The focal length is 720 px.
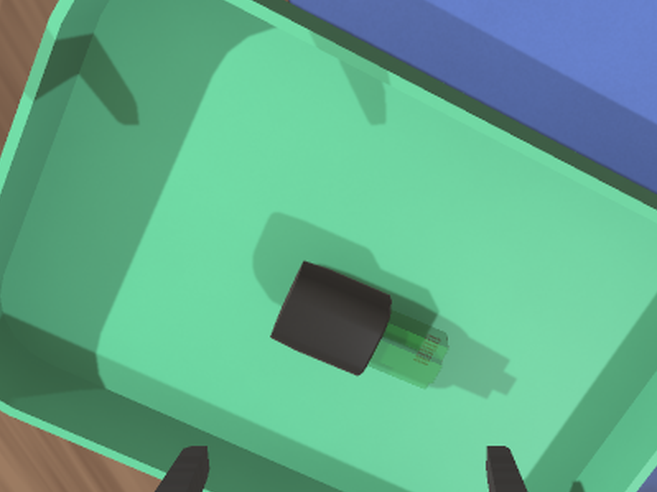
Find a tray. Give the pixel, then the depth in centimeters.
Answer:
[335, 168], 15.5 centimeters

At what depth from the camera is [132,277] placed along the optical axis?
0.557 feet

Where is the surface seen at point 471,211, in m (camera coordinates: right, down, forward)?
(0.031, -0.008, 0.155)

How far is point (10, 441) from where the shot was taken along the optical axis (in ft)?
0.64

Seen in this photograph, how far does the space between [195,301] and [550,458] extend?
0.09 m

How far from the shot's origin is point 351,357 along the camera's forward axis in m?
0.15

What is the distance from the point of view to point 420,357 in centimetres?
15.6

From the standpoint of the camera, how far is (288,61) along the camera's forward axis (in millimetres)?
147

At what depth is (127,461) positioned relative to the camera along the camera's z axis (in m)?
0.17

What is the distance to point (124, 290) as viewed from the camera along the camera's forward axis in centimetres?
17.1

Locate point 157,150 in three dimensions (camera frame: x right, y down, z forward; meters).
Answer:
(-0.037, -0.021, 0.157)

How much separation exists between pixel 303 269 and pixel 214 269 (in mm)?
23

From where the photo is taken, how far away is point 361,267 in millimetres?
163

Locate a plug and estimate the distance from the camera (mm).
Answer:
(356, 328), 152 mm
